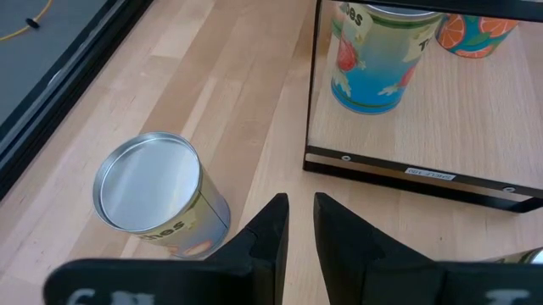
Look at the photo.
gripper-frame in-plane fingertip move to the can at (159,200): Left by 80 mm, down by 27 mm.
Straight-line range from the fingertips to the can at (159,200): 99 mm.
